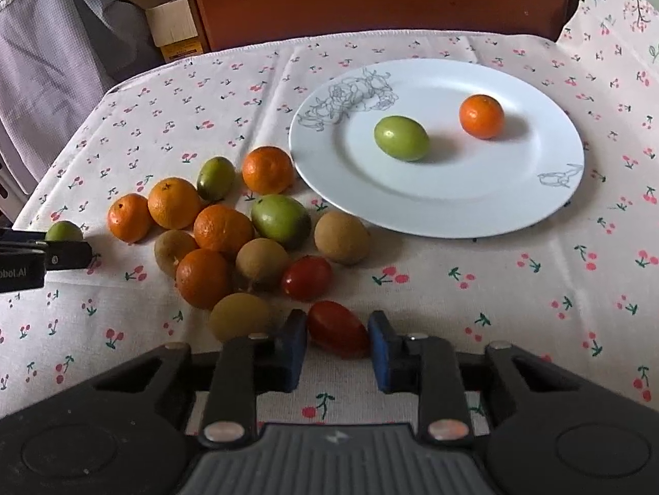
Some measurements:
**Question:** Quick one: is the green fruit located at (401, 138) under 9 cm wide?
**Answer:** yep

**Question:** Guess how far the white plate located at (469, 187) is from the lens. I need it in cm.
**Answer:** I'd say 22.0 cm.

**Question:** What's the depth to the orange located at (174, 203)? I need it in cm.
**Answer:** Around 22.0 cm.

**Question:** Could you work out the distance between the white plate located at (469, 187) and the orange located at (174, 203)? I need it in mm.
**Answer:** Straight line: 181 mm.

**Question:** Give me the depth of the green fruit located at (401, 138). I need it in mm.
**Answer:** Estimated at 229 mm.

